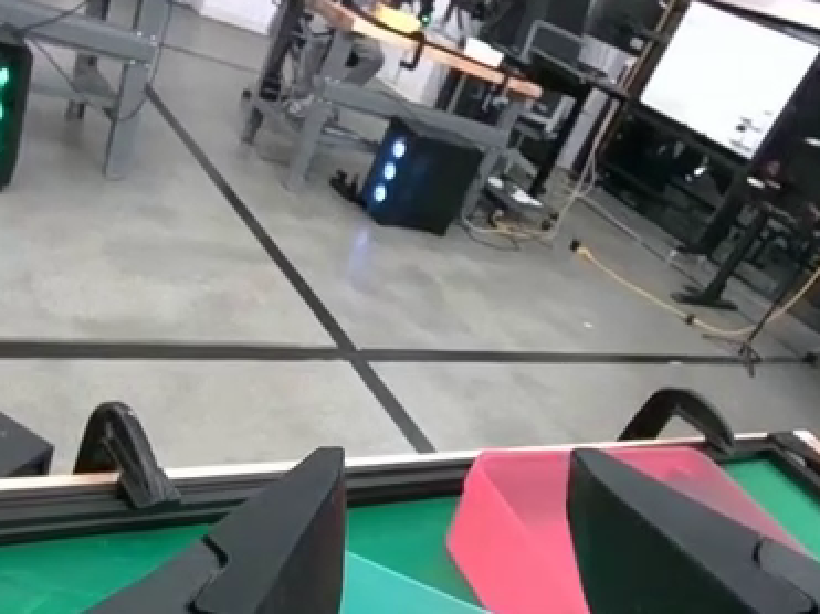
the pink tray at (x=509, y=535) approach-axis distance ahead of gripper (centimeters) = 26.5
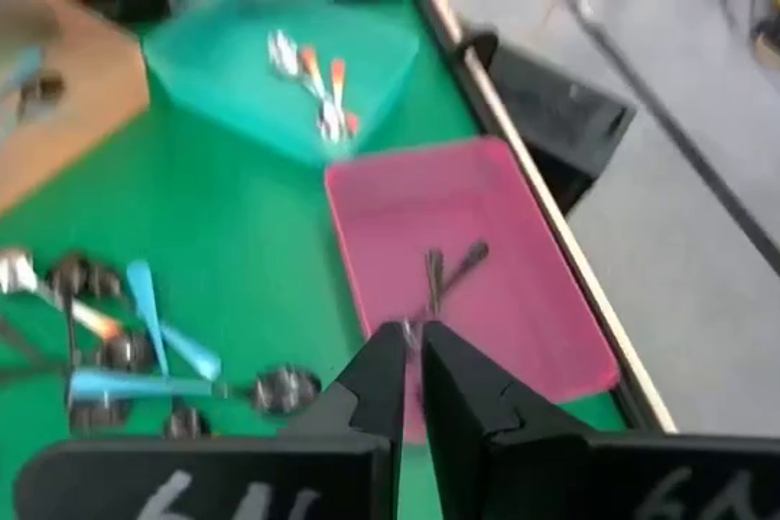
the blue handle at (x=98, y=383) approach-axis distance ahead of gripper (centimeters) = 22.3
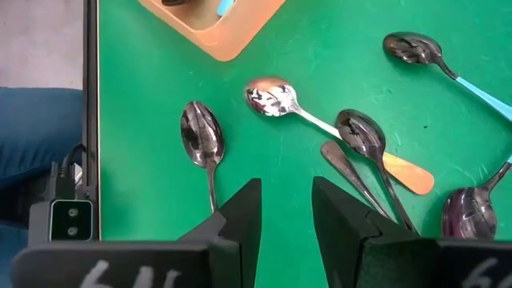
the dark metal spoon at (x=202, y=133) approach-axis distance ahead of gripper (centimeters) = 14.2
